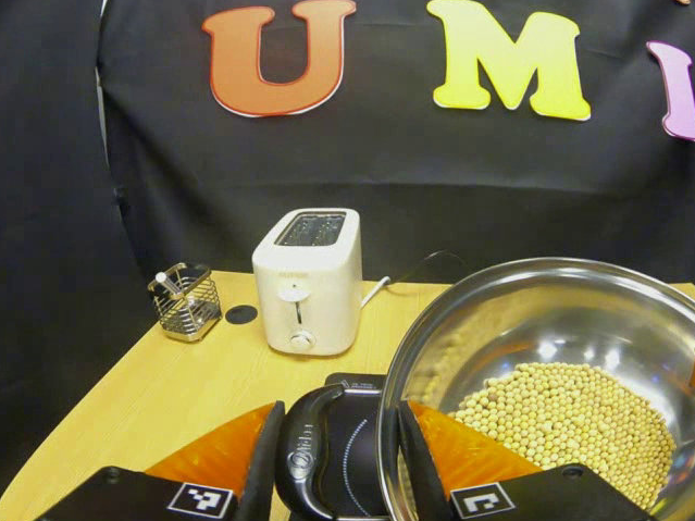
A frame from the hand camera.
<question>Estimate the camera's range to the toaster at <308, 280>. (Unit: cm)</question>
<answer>38.3</answer>
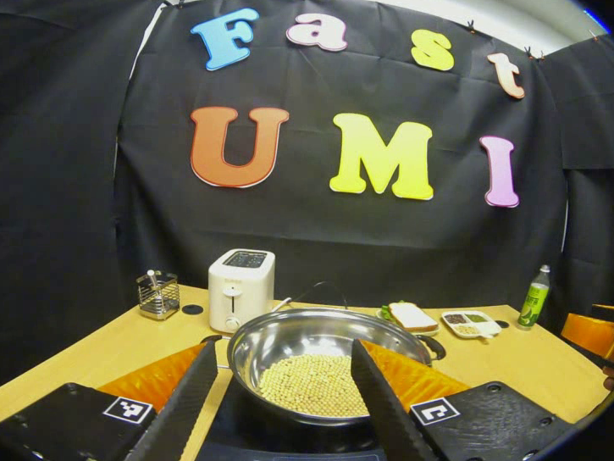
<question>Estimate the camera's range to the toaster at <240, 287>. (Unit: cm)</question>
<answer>49.0</answer>
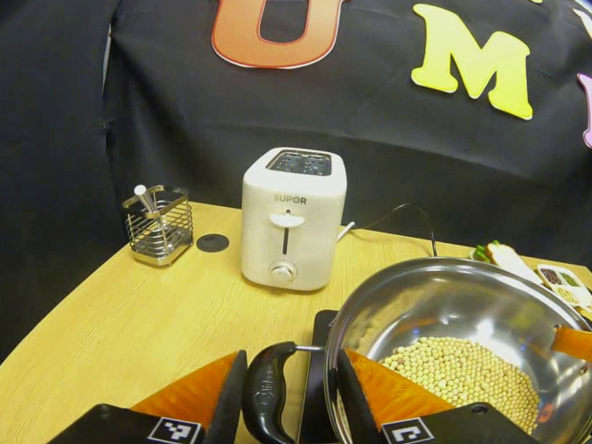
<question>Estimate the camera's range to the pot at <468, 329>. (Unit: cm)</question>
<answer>20.2</answer>
